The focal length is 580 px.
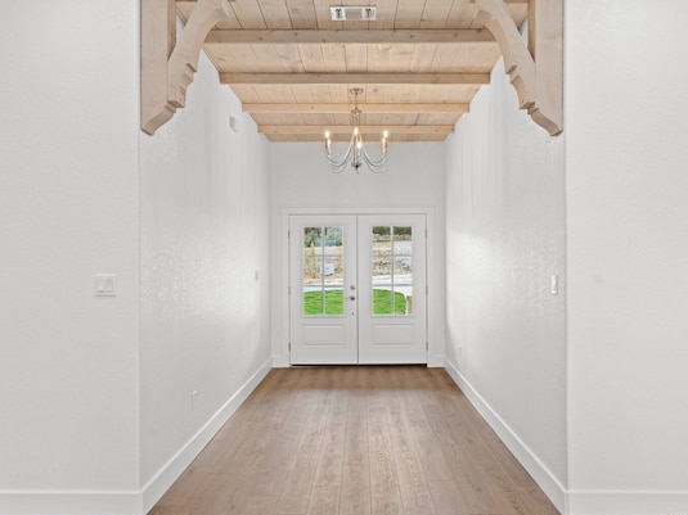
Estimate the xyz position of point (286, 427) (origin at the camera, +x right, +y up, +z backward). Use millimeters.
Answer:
(-457, -1344, -4581)

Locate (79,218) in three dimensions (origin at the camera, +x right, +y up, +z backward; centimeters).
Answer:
(-134, 20, -296)

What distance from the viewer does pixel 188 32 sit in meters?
2.96

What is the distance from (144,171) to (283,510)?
1910mm

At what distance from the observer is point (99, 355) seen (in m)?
2.95

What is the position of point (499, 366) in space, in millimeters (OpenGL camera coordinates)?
(1174, -824, -4316)

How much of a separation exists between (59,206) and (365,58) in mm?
2585

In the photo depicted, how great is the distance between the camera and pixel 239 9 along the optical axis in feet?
12.3

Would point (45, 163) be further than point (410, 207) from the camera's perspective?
No

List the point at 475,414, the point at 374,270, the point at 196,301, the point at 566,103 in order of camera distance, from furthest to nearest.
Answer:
the point at 374,270
the point at 475,414
the point at 196,301
the point at 566,103

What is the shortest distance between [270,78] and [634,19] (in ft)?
9.35

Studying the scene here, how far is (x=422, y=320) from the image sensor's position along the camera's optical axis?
737 centimetres

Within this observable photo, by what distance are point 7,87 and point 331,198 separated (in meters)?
4.63

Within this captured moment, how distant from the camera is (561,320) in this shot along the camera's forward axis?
2960 mm

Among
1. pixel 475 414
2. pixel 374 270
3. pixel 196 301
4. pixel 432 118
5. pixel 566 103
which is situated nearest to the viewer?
pixel 566 103

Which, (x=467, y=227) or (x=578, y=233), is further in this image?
(x=467, y=227)

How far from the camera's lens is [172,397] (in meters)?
3.46

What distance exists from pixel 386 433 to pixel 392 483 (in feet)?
3.33

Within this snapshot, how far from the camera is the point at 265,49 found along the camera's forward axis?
4.26 metres

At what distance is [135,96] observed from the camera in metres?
2.96

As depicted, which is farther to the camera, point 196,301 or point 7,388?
point 196,301

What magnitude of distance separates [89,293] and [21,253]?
1.35ft

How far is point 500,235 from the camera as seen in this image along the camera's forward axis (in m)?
4.29
